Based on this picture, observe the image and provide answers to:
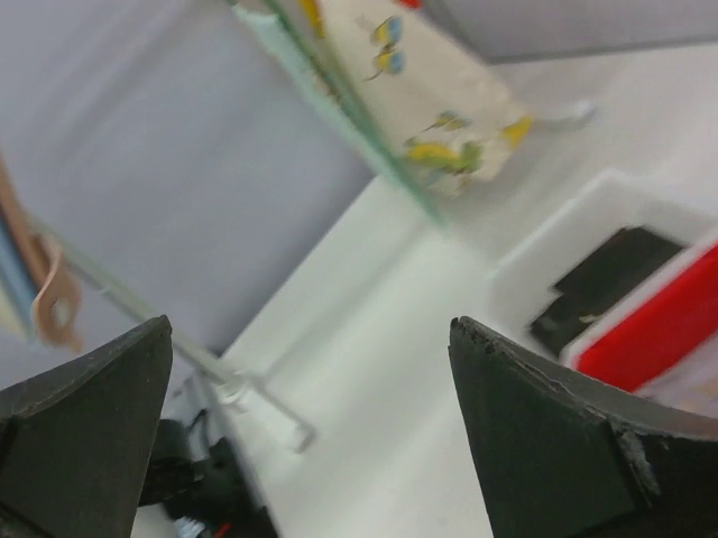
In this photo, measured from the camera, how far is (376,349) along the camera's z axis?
1.926ft

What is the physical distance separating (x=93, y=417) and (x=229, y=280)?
0.750 meters

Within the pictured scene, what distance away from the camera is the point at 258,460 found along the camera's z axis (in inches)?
23.50

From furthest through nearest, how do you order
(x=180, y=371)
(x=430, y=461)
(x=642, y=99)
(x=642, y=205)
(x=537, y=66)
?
(x=180, y=371), (x=537, y=66), (x=642, y=99), (x=430, y=461), (x=642, y=205)

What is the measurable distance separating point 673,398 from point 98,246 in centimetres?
72.1

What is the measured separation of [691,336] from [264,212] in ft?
2.036

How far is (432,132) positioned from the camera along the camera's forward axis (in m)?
0.449

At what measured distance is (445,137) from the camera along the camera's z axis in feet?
1.482

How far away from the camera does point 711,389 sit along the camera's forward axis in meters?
0.336

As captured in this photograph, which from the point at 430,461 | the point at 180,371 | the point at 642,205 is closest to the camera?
the point at 642,205

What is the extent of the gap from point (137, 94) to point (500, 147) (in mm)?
515

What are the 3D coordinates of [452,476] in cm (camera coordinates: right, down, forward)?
(8.1, 18.1, 42.9)

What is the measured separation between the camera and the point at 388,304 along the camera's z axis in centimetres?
62.3

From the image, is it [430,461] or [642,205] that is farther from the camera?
[430,461]

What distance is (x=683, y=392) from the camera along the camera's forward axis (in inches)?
13.53

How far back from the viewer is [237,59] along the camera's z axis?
0.718 metres

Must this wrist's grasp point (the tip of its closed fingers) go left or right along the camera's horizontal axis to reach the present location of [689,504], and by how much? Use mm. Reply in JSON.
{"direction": "right", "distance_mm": 54}

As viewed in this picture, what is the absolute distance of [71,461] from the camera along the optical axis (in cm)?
8.3

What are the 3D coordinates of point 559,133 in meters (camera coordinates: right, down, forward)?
(0.244, -0.166, 0.618)

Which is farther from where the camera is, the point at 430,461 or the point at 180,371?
the point at 180,371

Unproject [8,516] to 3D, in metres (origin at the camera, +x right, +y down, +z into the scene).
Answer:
(-0.051, 0.036, 0.065)

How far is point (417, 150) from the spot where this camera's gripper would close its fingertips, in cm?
34.5

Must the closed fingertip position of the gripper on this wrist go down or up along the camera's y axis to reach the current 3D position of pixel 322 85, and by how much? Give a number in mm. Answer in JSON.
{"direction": "up", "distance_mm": 182}

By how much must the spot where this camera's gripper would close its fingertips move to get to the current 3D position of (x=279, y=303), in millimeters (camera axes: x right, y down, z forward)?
(-116, 39, 647)

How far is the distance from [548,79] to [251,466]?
65.9cm

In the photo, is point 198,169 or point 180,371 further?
point 180,371

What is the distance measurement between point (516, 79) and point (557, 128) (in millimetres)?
173
